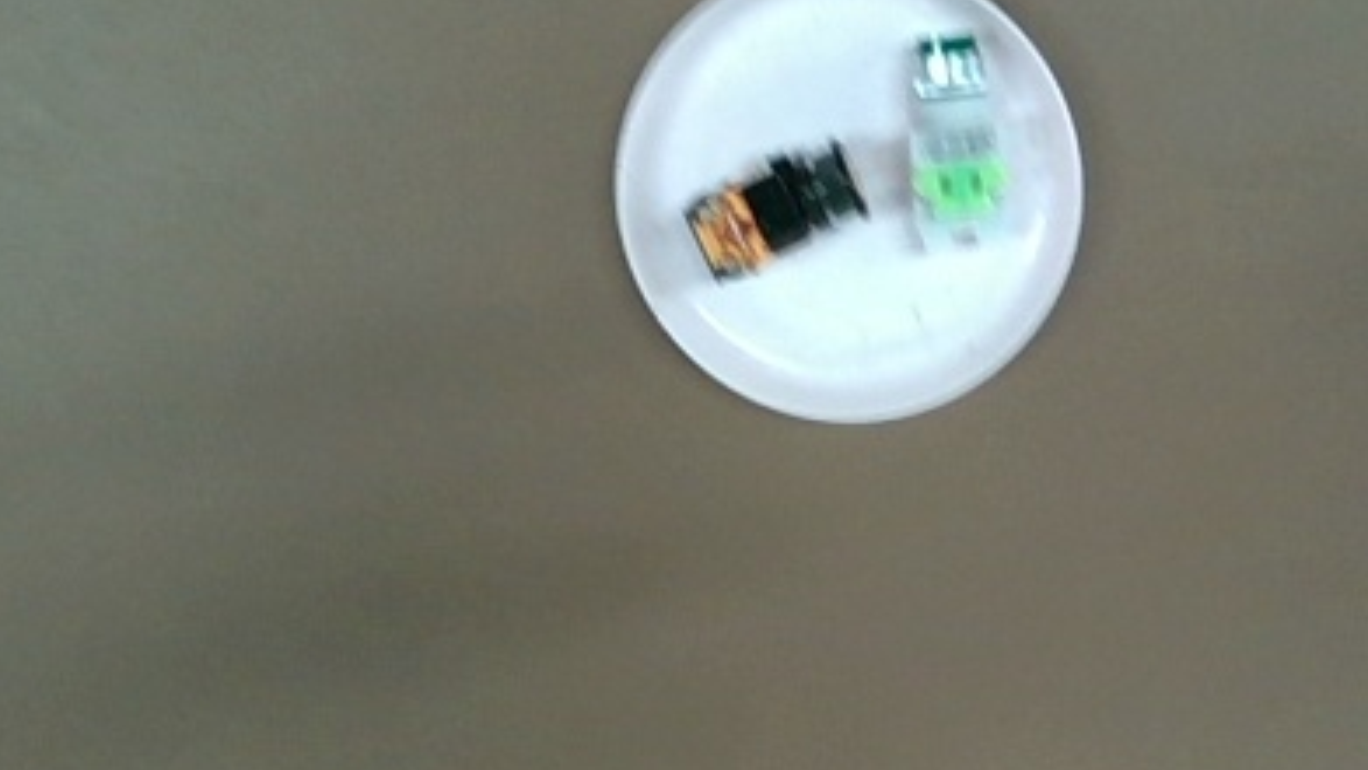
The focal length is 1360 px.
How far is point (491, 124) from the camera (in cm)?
54.9
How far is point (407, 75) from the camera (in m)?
0.543
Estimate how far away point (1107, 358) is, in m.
0.575
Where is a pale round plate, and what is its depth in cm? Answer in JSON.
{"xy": [862, 327], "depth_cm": 57.0}
